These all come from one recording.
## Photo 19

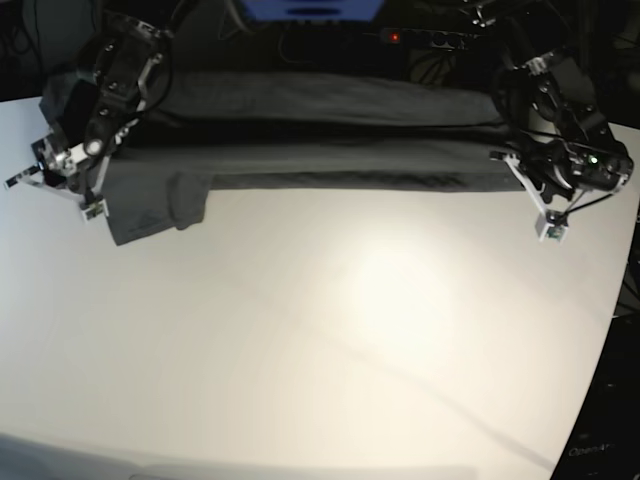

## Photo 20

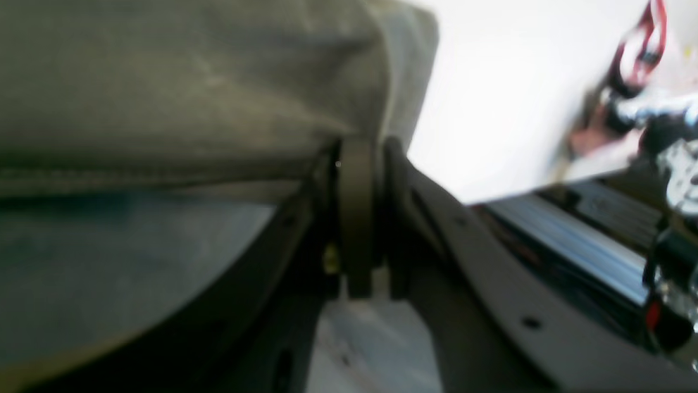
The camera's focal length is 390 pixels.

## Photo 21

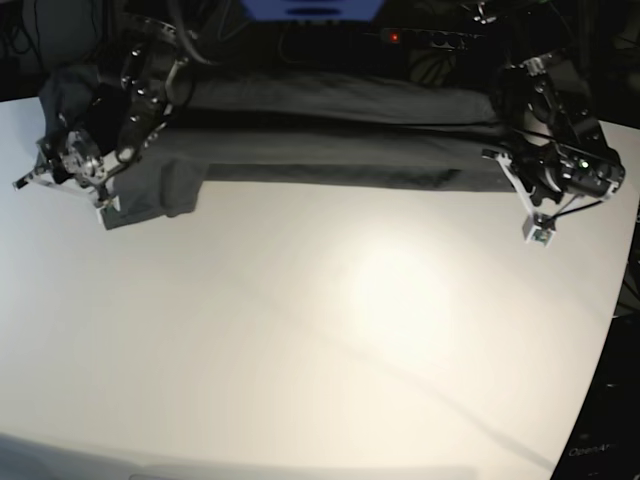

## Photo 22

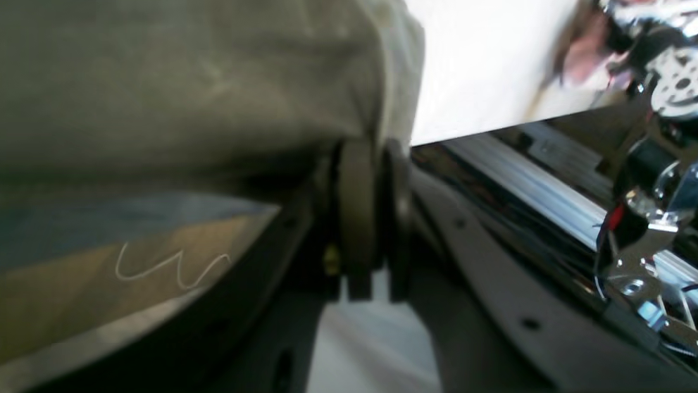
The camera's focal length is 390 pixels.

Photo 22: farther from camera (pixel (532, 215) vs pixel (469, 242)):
Pixel (532, 215).
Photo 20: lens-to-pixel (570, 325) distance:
6 cm.
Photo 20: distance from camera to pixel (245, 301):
6 cm.
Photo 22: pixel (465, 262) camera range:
7 cm.
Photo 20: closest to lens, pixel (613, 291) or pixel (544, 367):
Pixel (544, 367).
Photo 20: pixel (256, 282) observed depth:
7 cm.
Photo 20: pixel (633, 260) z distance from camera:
69 cm.
